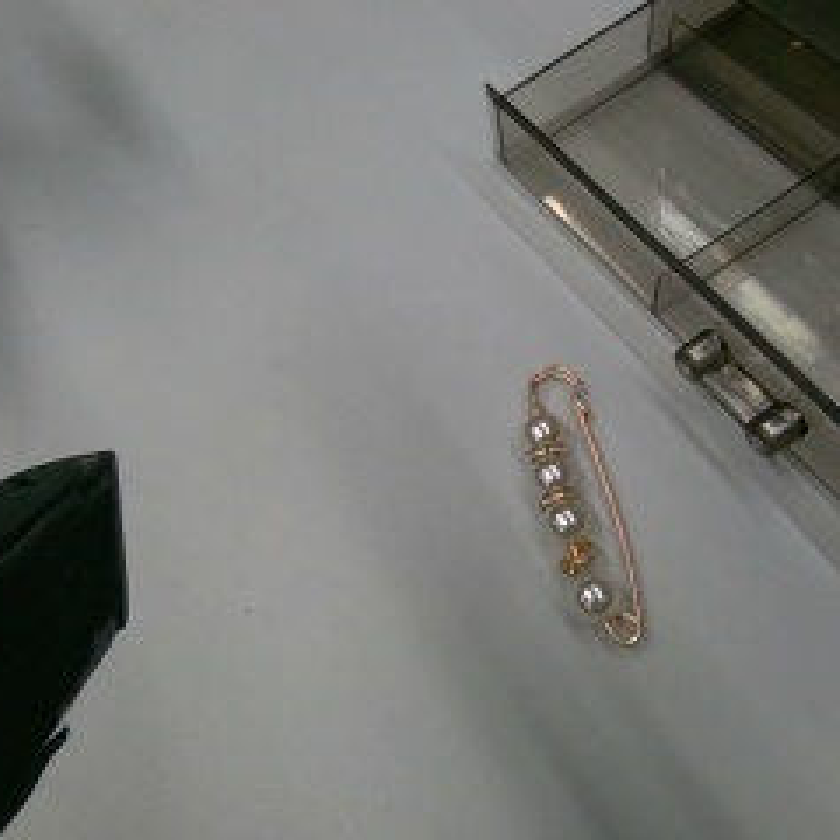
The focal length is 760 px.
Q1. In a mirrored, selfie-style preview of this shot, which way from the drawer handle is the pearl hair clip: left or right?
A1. Right

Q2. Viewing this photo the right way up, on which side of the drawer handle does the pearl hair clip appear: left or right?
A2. Left

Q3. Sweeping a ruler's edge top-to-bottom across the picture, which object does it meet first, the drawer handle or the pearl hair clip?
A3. The drawer handle

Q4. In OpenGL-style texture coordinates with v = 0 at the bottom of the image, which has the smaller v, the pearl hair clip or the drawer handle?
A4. The pearl hair clip

